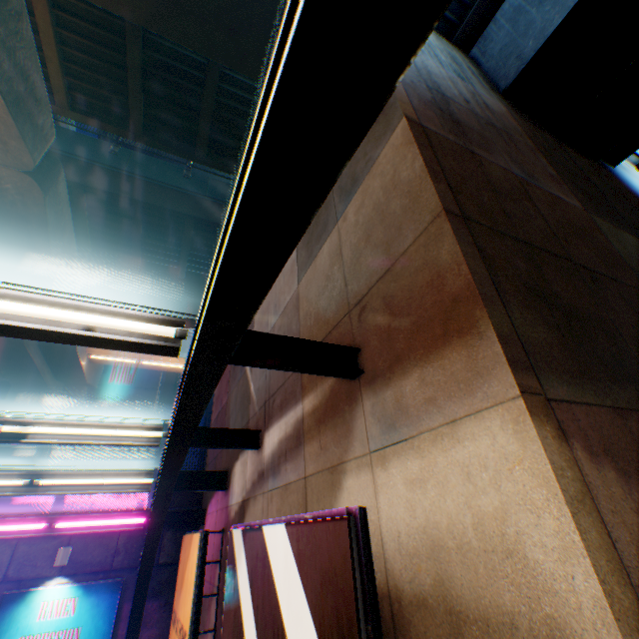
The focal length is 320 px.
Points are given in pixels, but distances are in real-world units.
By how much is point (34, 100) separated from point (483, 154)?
1015cm

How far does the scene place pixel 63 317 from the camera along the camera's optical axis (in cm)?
228

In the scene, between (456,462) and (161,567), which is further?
(161,567)

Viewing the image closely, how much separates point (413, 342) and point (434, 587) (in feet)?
5.20

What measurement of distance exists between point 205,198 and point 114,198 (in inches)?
120

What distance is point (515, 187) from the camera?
372 centimetres

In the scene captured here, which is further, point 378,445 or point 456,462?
point 378,445

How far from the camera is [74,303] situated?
234 centimetres

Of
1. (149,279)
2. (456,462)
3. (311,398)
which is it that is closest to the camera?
(456,462)

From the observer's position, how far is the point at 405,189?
3.06 meters

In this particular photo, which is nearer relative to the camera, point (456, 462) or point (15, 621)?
point (456, 462)

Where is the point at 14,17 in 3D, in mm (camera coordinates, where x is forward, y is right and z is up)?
(6449, -6157, 6097)

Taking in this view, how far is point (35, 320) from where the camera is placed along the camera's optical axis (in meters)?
2.25

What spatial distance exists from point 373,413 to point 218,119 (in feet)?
32.6

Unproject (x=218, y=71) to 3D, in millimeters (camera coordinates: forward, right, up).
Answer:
(7965, -2526, 6185)

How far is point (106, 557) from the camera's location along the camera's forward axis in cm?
918

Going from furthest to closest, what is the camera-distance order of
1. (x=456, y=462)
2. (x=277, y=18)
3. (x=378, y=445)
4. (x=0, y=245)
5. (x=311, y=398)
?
(x=0, y=245) → (x=277, y=18) → (x=311, y=398) → (x=378, y=445) → (x=456, y=462)

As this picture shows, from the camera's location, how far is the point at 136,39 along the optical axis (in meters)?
7.36

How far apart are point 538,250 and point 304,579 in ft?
10.5

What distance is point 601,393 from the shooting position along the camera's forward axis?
6.84 ft

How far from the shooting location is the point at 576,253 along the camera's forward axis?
340cm

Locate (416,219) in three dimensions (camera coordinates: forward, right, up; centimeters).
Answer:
(281, 86, 88)

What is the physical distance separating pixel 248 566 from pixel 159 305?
13.0 m
